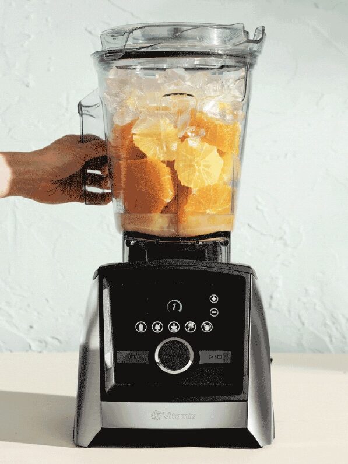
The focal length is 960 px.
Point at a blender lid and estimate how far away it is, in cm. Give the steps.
Pixel: (179, 40)
Endpoints: (101, 41), (263, 38)
Apparent size = sqrt((263 - 101)^2 + (41 - 38)^2) = 162 px
Real size: about 16.7 cm
Distance from the camera = focal length * real size / apparent size = 960 * 16.7 / 162 = 99.0 cm
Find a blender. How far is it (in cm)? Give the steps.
Pixel: (173, 247)
Endpoints: (173, 25), (173, 445)
Apparent size = 445 - 25 = 420 px
Real size: about 42.3 cm
Distance from the camera = focal length * real size / apparent size = 960 * 42.3 / 420 = 96.7 cm
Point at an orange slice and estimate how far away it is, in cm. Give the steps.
Pixel: (146, 185)
Endpoints: (129, 160), (161, 210)
Apparent size = sqrt((161 - 129)^2 + (210 - 160)^2) = 59 px
Real size: about 6.1 cm
Distance from the camera = focal length * real size / apparent size = 960 * 6.1 / 59 = 99.3 cm
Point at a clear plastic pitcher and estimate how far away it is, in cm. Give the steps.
Pixel: (174, 123)
Endpoints: (171, 235), (178, 23)
Apparent size = sqrt((178 - 171)^2 + (235 - 23)^2) = 212 px
Real size: about 21.9 cm
Distance from the camera = focal length * real size / apparent size = 960 * 21.9 / 212 = 99.2 cm
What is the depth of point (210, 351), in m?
0.955
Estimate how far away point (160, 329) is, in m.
0.957
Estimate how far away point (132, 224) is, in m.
1.016
